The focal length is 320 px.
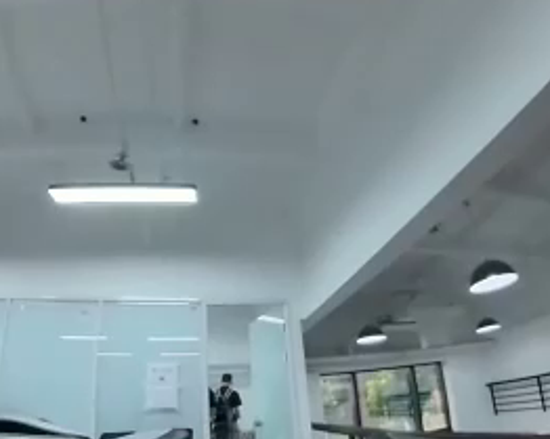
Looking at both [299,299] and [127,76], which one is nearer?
[127,76]

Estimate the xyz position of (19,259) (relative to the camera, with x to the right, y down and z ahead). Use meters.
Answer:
(-3.128, 0.382, 3.310)

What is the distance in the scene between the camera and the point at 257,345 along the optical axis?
13.048 ft

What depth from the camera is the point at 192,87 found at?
2.856 meters

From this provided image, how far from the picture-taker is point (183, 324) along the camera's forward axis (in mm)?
3271

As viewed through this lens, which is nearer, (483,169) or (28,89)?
(483,169)

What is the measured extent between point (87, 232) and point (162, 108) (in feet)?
5.938

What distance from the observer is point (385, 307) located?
654.0cm

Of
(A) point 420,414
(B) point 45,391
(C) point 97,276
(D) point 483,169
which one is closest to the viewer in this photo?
(D) point 483,169

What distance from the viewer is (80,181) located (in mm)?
3509

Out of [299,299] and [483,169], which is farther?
[299,299]

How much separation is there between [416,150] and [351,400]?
6.665 meters

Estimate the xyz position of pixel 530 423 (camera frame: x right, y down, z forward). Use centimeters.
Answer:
(634.1, 479.9, 544.8)

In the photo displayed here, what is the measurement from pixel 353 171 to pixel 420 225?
919mm

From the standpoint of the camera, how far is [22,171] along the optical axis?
3247 mm

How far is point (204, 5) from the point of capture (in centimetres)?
223.9

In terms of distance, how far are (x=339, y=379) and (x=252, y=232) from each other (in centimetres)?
477.7

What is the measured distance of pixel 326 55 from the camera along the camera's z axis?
103.84 inches

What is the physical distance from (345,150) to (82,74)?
8.037 feet

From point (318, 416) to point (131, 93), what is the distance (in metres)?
6.834

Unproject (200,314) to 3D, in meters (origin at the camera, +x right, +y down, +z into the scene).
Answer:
(-0.838, 1.034, 3.370)

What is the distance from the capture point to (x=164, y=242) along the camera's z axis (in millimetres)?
3738

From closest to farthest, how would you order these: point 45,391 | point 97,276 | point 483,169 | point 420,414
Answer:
1. point 483,169
2. point 45,391
3. point 97,276
4. point 420,414
